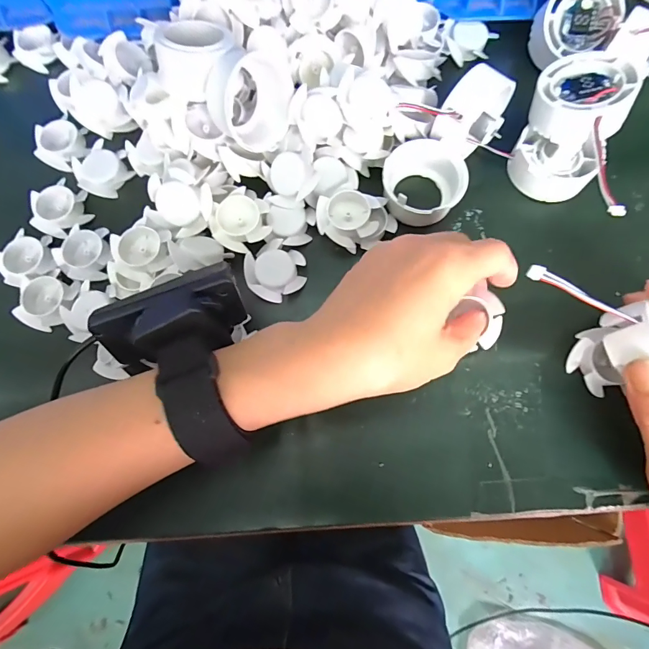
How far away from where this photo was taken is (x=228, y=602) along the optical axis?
359mm

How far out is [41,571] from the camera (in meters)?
0.72

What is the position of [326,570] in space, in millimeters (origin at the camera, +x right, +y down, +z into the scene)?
(2, 245, 376)

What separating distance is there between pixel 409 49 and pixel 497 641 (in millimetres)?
1050

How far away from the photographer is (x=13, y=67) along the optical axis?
0.32 m

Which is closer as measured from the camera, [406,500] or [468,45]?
[406,500]

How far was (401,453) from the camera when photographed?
233 millimetres

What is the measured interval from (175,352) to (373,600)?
1.109 feet

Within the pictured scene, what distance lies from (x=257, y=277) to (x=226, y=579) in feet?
1.00

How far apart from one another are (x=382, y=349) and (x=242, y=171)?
0.17 meters

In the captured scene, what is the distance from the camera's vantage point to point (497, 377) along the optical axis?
0.782 ft

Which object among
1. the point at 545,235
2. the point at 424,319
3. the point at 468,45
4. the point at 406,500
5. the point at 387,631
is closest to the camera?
the point at 424,319

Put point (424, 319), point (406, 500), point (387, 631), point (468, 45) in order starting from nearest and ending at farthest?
1. point (424, 319)
2. point (406, 500)
3. point (468, 45)
4. point (387, 631)

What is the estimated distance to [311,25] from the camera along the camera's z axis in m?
0.27

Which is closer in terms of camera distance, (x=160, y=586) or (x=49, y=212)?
(x=49, y=212)

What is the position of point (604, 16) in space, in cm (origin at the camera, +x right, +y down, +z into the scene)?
(19.8, -21.8, 26.7)

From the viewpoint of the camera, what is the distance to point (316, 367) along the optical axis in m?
0.17

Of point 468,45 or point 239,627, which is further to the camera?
point 239,627

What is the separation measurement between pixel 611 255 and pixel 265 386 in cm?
25.0

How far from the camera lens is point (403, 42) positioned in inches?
10.68

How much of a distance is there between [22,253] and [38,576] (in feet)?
2.52

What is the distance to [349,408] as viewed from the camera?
0.24 meters

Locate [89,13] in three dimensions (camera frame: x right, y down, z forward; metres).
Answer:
(-0.182, -0.241, 0.293)
